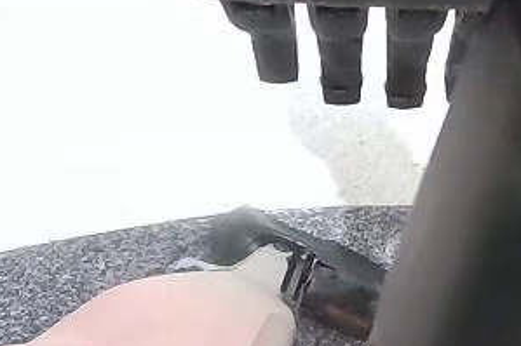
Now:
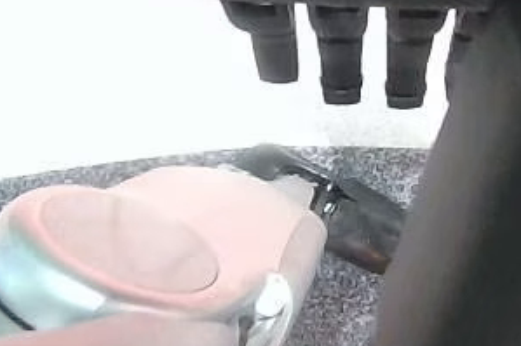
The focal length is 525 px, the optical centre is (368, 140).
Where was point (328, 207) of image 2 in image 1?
[304, 279]
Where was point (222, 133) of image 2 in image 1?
[196, 199]
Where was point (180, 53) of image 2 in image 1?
[152, 119]
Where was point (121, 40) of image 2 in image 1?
[92, 110]
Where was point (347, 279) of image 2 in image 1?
out of view
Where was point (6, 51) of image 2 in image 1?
out of view
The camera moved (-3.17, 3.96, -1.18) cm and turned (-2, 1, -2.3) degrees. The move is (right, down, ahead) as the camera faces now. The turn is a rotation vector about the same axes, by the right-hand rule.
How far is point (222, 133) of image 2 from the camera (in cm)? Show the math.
In image 1: (196, 199)
Lens distortion: small
Corrected for the turn = (196, 199) rotated by (2, -1, 2.3) degrees = (184, 174)
Parallax in y = 174 - 133 = 41 px
Pixels from centre = 174 - 140 = 34 px
Depth = (focal length · move down - pixels from centre · move ahead) / parallax = (525 · 3.96 - 34 · (-1.18)) / 41 = (2079 - (-40.12)) / 41 = 2119.12 / 41 = 51.7 cm
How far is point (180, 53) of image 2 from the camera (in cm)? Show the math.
In image 1: (152, 119)
Lens distortion: small
Corrected for the turn = (152, 119) rotated by (2, -1, 2.3) degrees = (142, 91)
Parallax in x = 142 - 180 = -38 px
Pixels from centre = 142 - 368 = -226 px
Depth = (focal length · move right - pixels from centre · move ahead) / parallax = (525 · (-3.17) - (-226) · (-1.18)) / (-38) = (-1664.25 - 266.68) / (-38) = -1930.93 / (-38) = 50.8 cm
